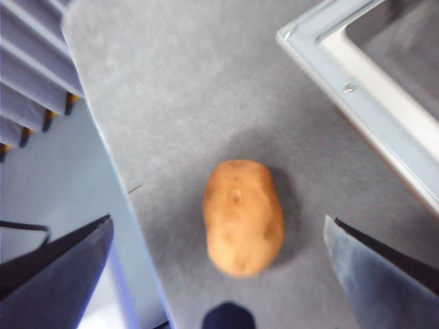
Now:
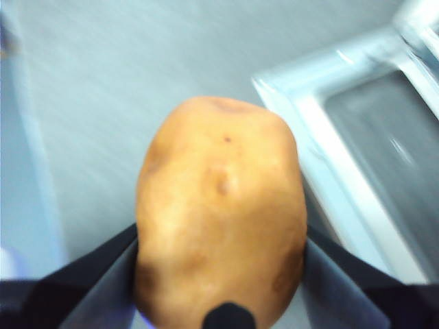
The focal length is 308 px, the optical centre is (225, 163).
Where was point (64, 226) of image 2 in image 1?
[149, 211]
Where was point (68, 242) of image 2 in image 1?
[154, 224]
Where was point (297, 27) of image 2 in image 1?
out of view
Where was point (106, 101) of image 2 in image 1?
[169, 98]
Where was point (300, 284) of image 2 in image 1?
on the gripper
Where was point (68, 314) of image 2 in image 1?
on the gripper
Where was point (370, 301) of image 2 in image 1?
on the gripper
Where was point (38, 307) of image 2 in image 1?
on the gripper
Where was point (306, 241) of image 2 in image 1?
on the gripper
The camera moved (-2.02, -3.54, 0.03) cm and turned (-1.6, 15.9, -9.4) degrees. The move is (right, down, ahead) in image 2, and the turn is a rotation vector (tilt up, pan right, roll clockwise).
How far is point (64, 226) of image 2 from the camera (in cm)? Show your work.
Same point in image 1: (149, 211)
Lens distortion: small
Corrected for the turn = (149, 211) rotated by (1.6, -15.9, 9.4) degrees = (42, 185)
Shift in y = 185 - 226 = -41 px
Pixels from centre = 185 - 163 = 22 px
Depth = (focal length * move down - pixels from centre * move ahead) / shift = (308 * (-3.54) - 22 * 0.03) / (-41) = (-1090.32 - 0.66) / (-41) = -1090.98 / (-41) = 26.6 cm
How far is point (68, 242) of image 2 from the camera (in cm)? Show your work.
Same point in image 1: (154, 224)
Lens distortion: small
Corrected for the turn = (154, 224) rotated by (1.6, -15.9, 9.4) degrees = (46, 200)
Shift in y = 200 - 242 = -42 px
Pixels from centre = 200 - 163 = 37 px
Depth = (focal length * move down - pixels from centre * move ahead) / shift = (308 * (-3.54) - 37 * 0.03) / (-42) = (-1090.32 - 1.11) / (-42) = -1091.43 / (-42) = 26.0 cm
